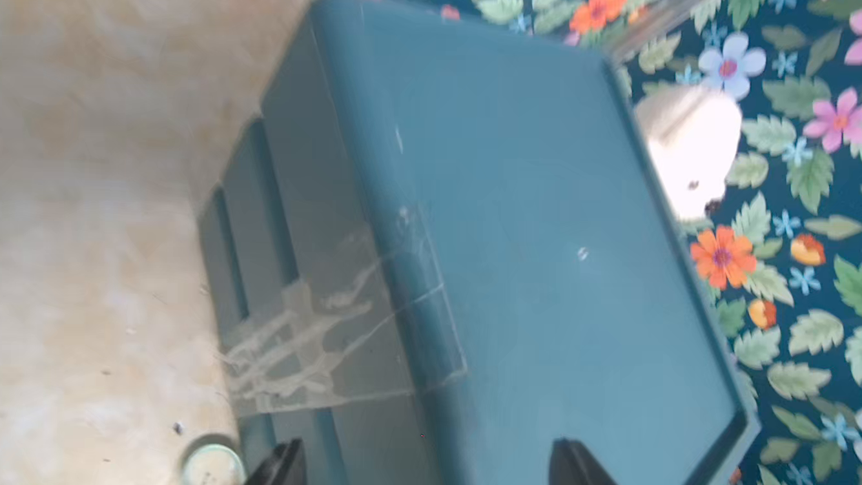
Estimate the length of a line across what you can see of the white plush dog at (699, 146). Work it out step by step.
Actual size ≈ 12.1 cm
Edge pixels: (677, 86), (721, 202)
Apparent size = sqrt((721 - 677)^2 + (202 - 86)^2) = 124 px
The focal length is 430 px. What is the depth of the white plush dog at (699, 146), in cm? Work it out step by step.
Distance = focal length * actual size / apparent size = 430 * 12.1 / 124 = 42.0 cm
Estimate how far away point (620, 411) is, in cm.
16.2
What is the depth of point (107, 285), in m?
0.263
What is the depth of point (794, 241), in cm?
61.4
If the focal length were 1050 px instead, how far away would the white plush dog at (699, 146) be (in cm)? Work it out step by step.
Distance = focal length * actual size / apparent size = 1050 * 12.1 / 124 = 102.5 cm
